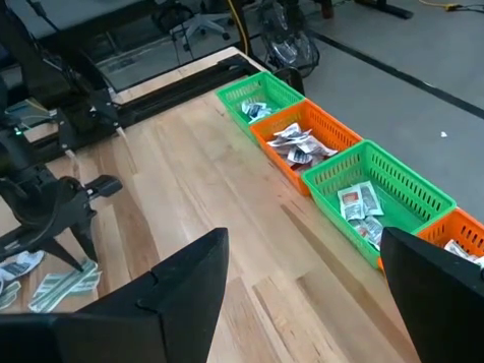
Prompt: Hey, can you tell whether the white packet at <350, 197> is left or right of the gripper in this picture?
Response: Right

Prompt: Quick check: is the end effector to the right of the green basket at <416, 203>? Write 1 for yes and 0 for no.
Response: 0

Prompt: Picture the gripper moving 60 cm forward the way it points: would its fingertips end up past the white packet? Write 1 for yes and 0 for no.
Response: 1

